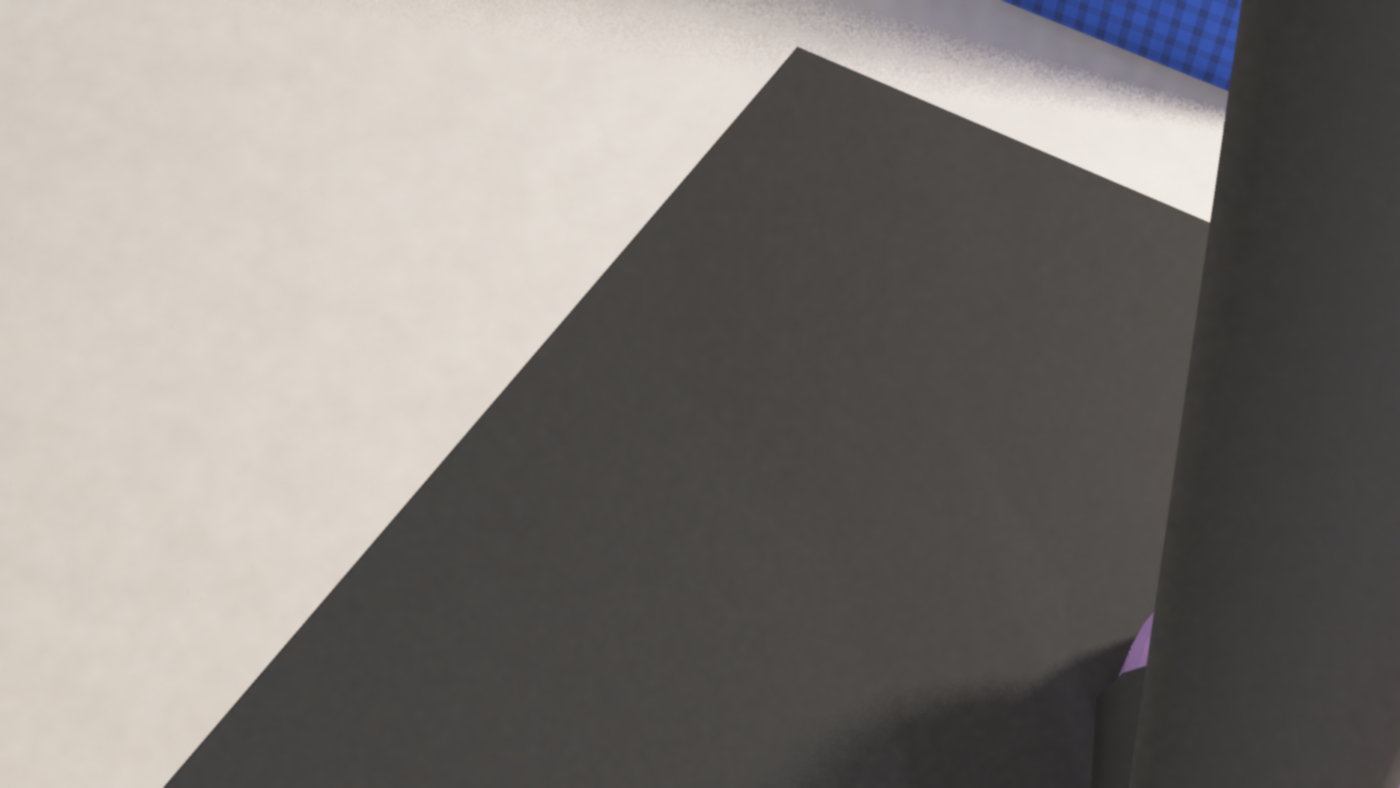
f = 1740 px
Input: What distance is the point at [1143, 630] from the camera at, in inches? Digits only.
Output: 24.8
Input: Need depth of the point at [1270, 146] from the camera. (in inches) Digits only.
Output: 8.6
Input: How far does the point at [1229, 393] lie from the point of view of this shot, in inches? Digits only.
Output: 10.2
